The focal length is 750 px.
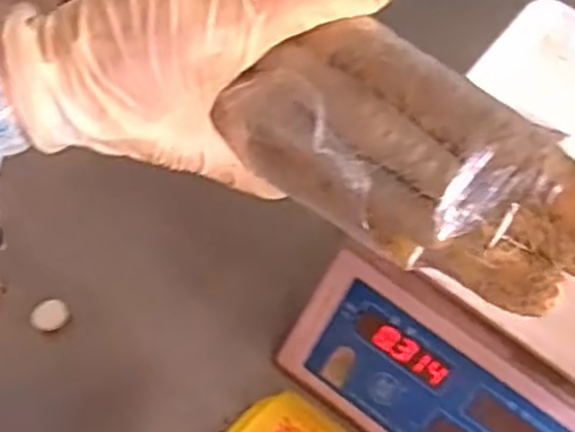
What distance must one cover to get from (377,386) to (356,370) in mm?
17

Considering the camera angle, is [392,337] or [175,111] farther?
[392,337]

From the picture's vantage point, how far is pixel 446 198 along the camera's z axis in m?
0.29

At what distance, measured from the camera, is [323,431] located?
427mm

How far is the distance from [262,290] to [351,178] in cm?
24.8

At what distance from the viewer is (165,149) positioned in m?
0.35

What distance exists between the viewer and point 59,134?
0.34m

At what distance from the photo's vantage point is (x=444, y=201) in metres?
0.29

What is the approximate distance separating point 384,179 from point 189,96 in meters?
0.09

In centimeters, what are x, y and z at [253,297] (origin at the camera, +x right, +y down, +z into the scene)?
(-2.3, 5.9, 54.5)

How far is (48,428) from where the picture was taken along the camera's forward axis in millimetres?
531

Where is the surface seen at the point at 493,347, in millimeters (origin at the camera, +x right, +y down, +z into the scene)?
(126, 81, 447)

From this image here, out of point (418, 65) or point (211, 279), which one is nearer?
point (418, 65)

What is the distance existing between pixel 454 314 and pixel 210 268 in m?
0.19

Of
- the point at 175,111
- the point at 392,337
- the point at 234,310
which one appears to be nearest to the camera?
the point at 175,111

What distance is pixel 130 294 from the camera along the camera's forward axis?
559 mm

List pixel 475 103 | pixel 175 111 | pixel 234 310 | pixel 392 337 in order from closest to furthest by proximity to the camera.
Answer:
1. pixel 475 103
2. pixel 175 111
3. pixel 392 337
4. pixel 234 310

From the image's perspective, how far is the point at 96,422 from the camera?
531 millimetres

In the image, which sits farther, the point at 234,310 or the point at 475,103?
the point at 234,310

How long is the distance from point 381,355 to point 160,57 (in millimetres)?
249

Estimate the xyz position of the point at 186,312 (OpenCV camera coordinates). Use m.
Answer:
(-0.071, 0.070, 0.553)

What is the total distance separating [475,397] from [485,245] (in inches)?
7.21

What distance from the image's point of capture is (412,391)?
18.48 inches
